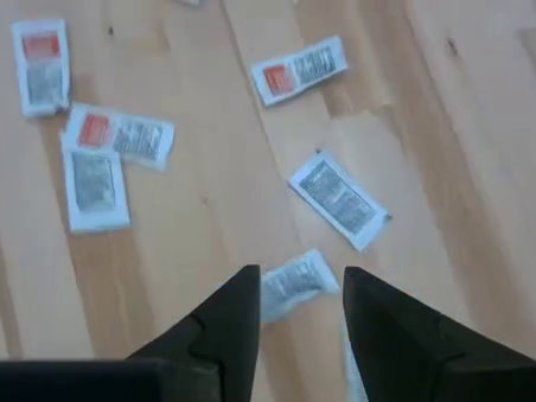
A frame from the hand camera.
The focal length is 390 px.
1. Where is the white printed packet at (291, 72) located with respect to the camera? Answer as x, y, z in centimeters, with axes x forward, y left, z up.
(25.4, -1.6, 9.3)
2. xyz of the orange label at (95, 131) relative to the camera, in centimeters, axes x forward, y left, z up.
(23.5, 10.5, 5.1)
